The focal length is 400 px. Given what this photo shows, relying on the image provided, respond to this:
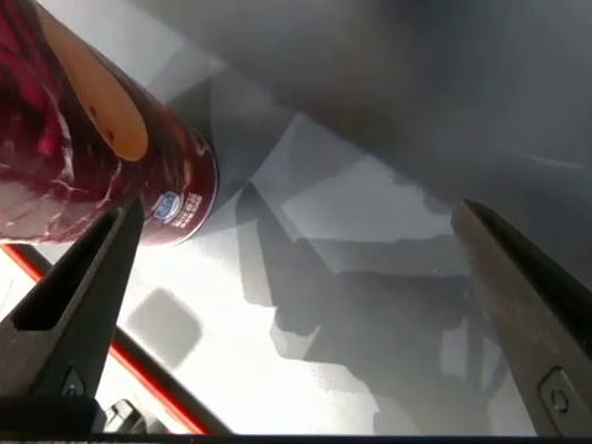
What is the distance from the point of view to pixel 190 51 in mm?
219

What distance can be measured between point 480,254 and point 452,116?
111 millimetres

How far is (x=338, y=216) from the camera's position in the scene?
0.20m

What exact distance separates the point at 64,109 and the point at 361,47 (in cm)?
15.8

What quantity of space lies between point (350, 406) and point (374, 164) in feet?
0.37

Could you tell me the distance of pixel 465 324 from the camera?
185 millimetres

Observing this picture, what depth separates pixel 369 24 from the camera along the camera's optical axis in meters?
0.21

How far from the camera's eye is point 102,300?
0.297 ft

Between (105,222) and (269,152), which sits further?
(269,152)

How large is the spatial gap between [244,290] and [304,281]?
0.03 m

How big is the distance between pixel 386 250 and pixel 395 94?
7.9cm

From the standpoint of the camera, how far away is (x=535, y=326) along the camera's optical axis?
0.09m

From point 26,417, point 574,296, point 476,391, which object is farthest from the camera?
point 476,391

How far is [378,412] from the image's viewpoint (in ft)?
0.60

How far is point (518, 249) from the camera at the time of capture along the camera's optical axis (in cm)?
9.9

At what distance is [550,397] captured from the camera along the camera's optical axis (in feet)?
0.27

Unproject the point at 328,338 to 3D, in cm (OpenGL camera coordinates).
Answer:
(1.5, -5.5, -19.0)

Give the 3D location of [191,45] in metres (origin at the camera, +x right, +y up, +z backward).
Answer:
(-0.058, 0.098, -0.220)

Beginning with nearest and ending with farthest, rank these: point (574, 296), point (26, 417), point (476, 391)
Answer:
point (26, 417) < point (574, 296) < point (476, 391)

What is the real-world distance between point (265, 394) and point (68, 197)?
0.421ft

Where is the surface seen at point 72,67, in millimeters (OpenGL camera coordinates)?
(-59, 41, -103)

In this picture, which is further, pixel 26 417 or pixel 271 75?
pixel 271 75

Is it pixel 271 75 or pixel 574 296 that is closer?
pixel 574 296
